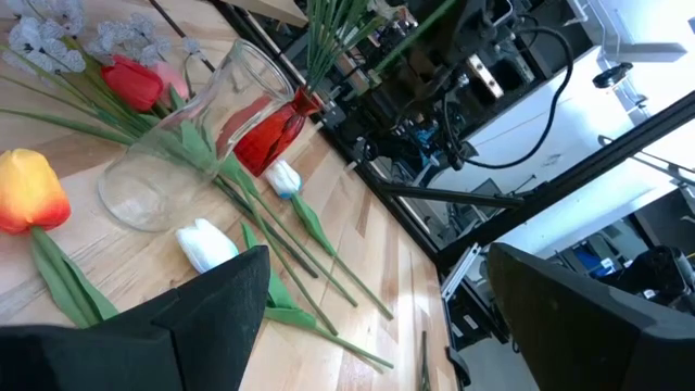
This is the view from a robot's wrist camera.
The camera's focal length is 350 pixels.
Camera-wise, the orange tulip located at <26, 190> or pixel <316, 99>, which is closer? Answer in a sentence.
Comparing the orange tulip located at <26, 190> with pixel <316, 99>, the nearer to the camera is the orange tulip located at <26, 190>.
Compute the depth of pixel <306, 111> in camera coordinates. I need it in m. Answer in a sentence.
The distance between the lens and pixel <306, 111> is 0.401 m.
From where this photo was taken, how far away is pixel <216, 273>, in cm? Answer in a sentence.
The depth of pixel <216, 273> is 8.4 cm.
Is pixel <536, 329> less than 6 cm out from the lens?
No.
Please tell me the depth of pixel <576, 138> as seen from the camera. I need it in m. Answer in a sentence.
From the viewpoint of this photo, pixel <576, 138> is 4.661 m away.
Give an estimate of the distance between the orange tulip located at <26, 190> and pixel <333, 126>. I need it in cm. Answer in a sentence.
The estimated distance from pixel <333, 126> to the orange tulip located at <26, 190> is 59.9 cm.
